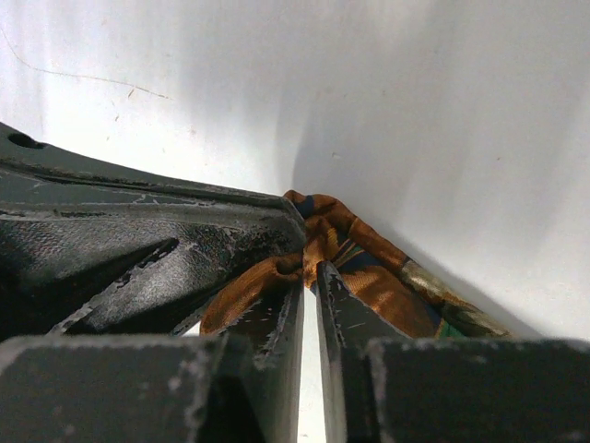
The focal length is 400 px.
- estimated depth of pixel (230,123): 17.4 centimeters
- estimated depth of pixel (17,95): 27.2 centimeters
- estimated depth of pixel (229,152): 17.9 centimeters
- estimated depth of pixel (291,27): 14.7 centimeters
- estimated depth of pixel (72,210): 9.6 centimeters
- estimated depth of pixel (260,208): 11.2 centimeters
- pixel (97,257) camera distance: 10.7 centimeters
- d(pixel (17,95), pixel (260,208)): 25.2 centimeters
